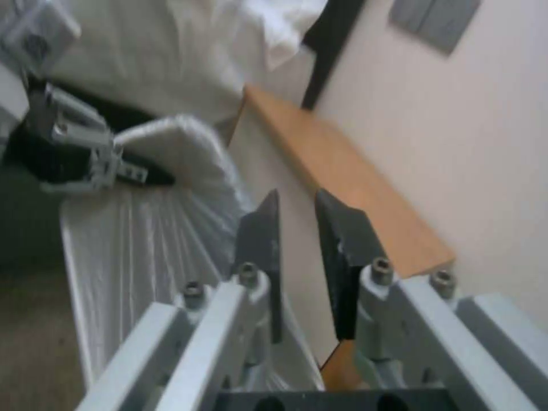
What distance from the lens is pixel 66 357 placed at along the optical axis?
52.8 centimetres

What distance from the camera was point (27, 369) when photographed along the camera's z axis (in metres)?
0.489

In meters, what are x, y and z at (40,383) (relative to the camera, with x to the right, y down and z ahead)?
(-0.415, 0.241, 0.486)

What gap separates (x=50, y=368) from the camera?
0.505m

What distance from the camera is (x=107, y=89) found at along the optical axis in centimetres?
35.5

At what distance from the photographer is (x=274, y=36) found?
47.3cm

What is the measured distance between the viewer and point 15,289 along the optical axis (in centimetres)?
55.4

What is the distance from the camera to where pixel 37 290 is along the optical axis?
0.572 m

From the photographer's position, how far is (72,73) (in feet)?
1.055

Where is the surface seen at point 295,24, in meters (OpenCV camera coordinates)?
(0.038, -0.237, 0.486)

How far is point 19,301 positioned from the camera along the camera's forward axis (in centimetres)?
54.5
